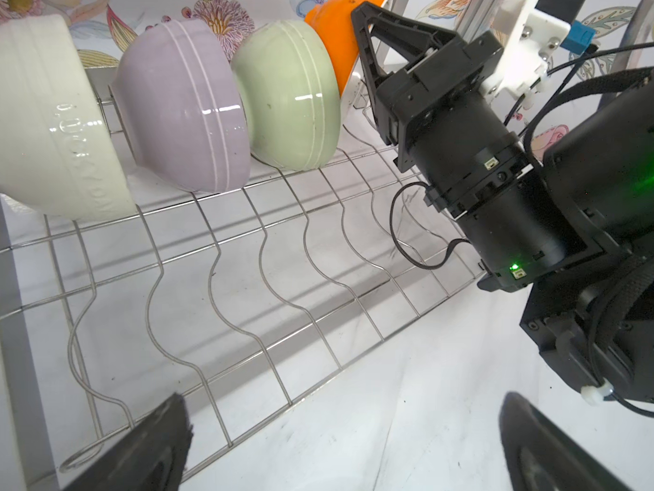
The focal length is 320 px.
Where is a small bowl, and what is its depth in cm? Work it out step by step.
Location: (172, 87)
Edge pixels: (125, 130), (237, 92)
Size in pixels = sqrt((237 - 125)**2 + (130 - 92)**2) = 118 px
True size ~ 7.2 cm
Depth = focal length * true size / size in pixels = 320 * 7.2 / 118 = 19.5 cm
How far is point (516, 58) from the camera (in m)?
0.21
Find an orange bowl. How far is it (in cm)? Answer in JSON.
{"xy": [327, 18], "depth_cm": 25.1}
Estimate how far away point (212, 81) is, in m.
0.19
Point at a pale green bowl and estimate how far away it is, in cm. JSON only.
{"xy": [282, 69], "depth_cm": 22.5}
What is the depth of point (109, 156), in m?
0.17
